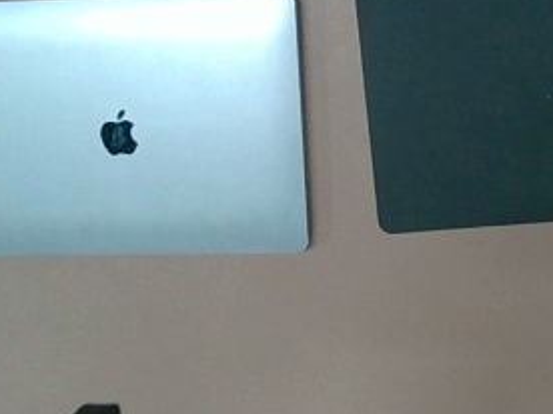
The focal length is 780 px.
distance from camera to the surface at (187, 237):
67.0 cm
the surface at (297, 365) distance to camera:
68.6 cm
sensor-to-surface at (201, 131) distance:
64.2 cm
distance camera to the surface at (43, 149):
67.7 cm
